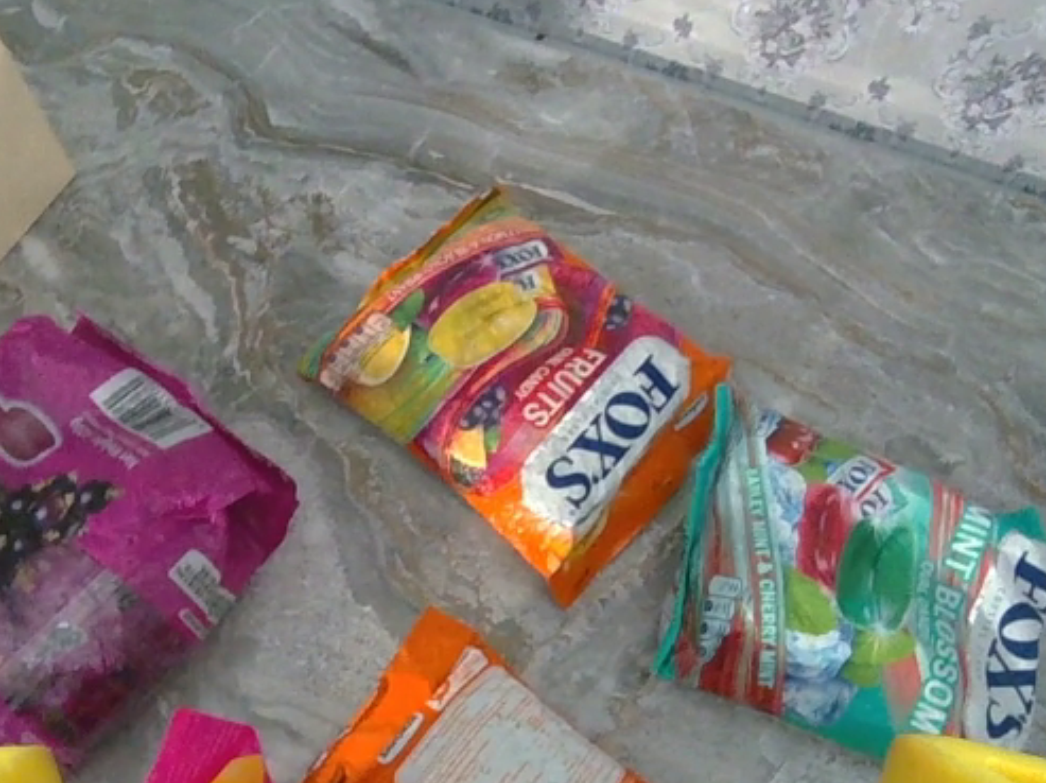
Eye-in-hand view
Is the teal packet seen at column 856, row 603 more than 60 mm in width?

yes

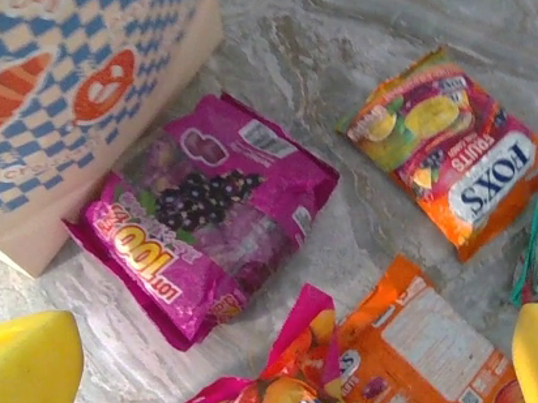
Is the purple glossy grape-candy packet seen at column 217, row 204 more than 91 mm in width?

yes

